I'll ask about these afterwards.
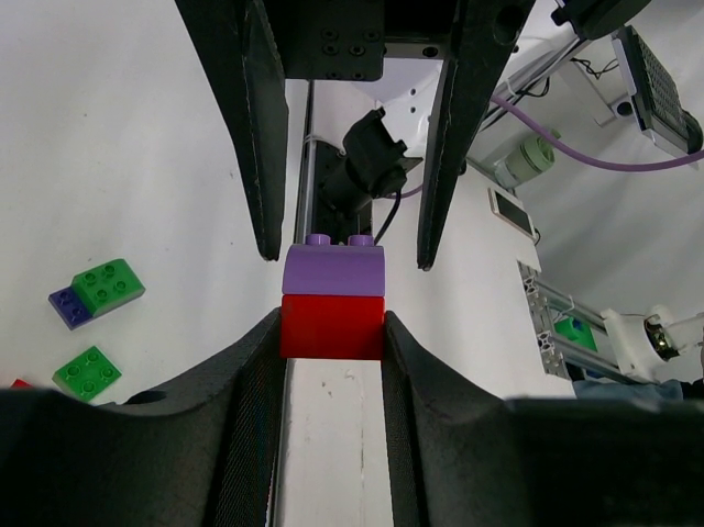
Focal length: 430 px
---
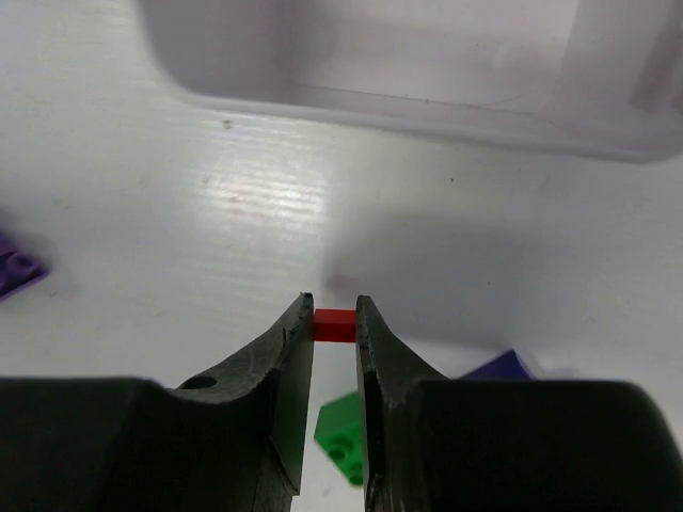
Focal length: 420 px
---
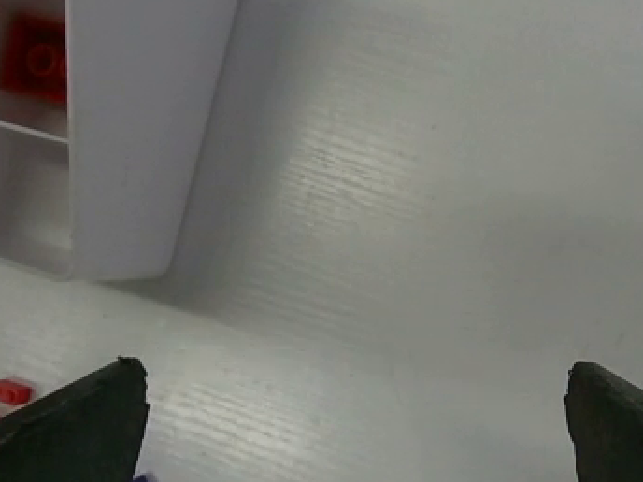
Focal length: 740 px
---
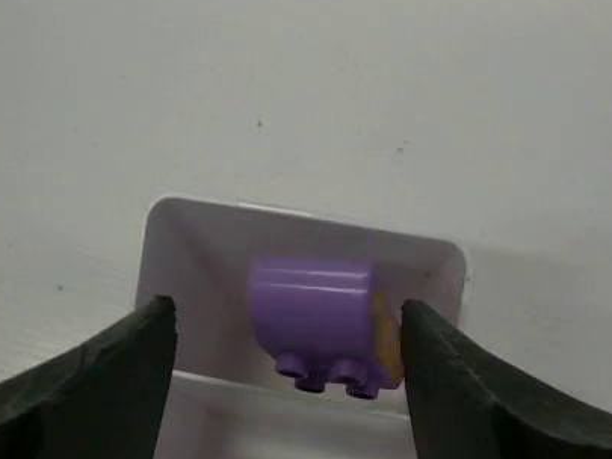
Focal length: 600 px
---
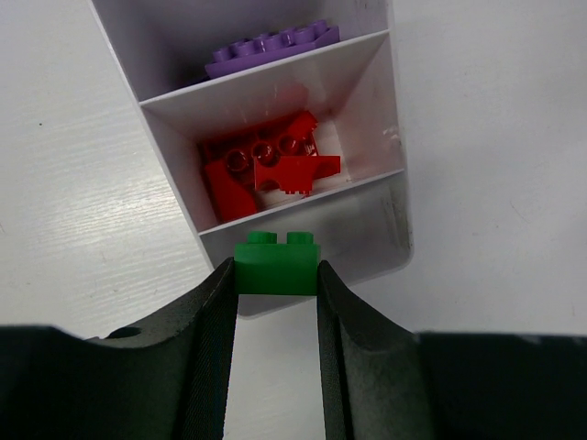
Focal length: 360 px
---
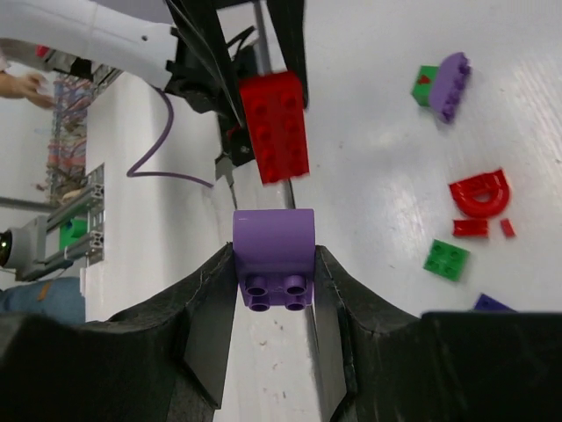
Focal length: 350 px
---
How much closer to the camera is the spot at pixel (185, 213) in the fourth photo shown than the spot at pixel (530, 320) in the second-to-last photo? 0.08 meters
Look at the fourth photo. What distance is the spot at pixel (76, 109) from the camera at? 0.35 meters
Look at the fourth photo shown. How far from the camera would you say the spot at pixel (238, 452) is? 0.27 meters
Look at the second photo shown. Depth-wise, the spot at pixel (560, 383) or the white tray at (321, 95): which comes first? the spot at pixel (560, 383)
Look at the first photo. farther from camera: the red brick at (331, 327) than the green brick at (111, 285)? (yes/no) no
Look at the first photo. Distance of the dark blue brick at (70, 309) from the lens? 0.34 meters
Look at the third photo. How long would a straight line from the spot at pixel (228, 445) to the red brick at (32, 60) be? 0.19 meters
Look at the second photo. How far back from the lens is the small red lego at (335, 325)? 0.14 meters
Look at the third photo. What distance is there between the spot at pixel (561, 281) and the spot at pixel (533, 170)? 0.05 meters
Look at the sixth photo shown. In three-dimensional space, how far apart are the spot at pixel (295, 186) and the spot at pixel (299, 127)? 0.28 meters
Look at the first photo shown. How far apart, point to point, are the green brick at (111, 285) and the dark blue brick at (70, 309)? 0.03 meters
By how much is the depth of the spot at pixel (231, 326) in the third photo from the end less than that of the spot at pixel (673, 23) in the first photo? 0.49 meters
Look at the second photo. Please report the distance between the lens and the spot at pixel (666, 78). 0.13 meters
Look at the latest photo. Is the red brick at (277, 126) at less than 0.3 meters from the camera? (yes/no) yes
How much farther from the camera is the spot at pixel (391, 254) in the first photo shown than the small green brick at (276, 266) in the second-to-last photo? 0.52 meters
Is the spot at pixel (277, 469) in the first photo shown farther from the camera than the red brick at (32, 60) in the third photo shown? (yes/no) yes
